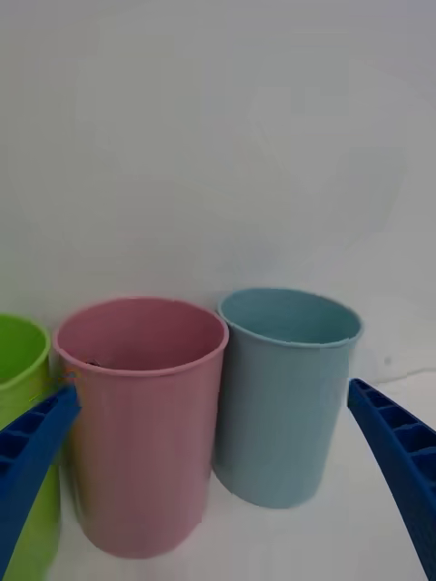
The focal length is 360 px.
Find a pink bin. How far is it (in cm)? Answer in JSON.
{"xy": [140, 437], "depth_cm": 29.7}
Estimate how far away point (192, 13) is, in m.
0.355
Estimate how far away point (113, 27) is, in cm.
33.4
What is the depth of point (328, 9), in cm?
39.5
